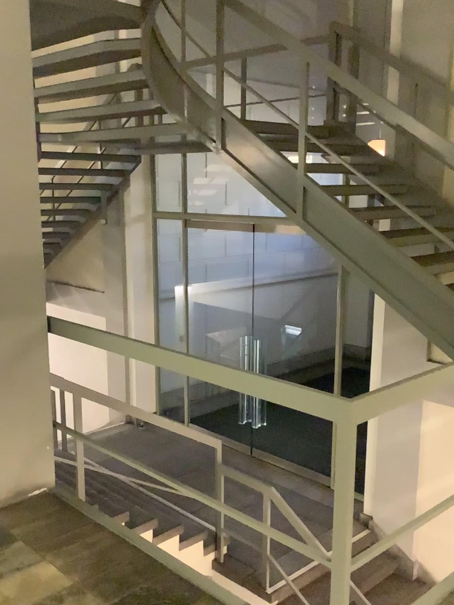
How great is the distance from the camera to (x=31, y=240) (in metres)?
3.12

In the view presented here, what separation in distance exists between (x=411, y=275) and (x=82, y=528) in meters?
2.54

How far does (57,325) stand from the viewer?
323cm

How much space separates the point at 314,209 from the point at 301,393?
274 cm

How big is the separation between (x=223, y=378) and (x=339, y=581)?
0.77m

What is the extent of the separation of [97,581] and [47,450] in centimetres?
98

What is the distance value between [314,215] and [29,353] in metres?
2.32

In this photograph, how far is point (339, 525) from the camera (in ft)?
6.80

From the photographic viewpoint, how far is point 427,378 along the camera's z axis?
226 cm

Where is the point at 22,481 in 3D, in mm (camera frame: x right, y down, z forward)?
(-1016, 891, 3269)

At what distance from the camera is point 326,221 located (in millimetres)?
4571

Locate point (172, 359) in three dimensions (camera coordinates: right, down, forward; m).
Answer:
(-0.21, 0.23, 2.62)

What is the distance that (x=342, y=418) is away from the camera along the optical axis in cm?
205

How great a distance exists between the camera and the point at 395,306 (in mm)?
4306

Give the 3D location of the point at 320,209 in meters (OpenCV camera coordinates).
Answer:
(0.65, -0.64, 4.62)

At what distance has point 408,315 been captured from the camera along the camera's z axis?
4.26m

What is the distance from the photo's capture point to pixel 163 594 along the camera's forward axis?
8.13 feet
